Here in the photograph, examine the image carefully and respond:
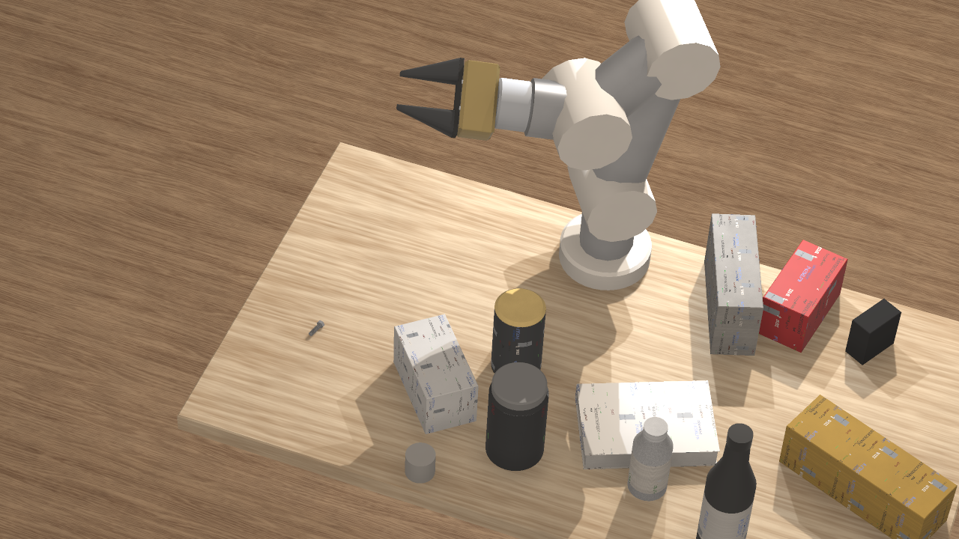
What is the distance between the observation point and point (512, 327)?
9.967 ft

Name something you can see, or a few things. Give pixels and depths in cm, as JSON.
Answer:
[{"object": "bottle", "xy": [650, 460], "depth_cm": 294.3}, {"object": "book", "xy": [627, 415], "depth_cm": 305.7}]

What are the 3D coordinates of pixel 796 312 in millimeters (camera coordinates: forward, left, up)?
(3131, -416, -56)

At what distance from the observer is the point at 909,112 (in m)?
4.463

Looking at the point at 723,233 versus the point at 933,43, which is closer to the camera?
the point at 723,233

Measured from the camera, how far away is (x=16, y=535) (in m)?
3.738

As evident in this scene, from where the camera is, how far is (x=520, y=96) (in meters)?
2.945

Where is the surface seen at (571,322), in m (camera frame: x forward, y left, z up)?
(3.200, -0.123, -0.071)

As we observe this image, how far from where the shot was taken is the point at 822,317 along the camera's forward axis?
3.205 metres

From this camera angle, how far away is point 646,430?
2.928m

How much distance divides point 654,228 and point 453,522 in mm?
741

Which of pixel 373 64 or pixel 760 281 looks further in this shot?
pixel 373 64

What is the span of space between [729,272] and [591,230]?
0.189 metres

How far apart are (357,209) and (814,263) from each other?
2.086 feet

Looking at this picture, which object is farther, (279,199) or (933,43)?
(933,43)

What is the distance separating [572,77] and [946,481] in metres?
0.681

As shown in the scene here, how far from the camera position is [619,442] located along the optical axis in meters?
3.028

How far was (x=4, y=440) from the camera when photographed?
3.863 metres
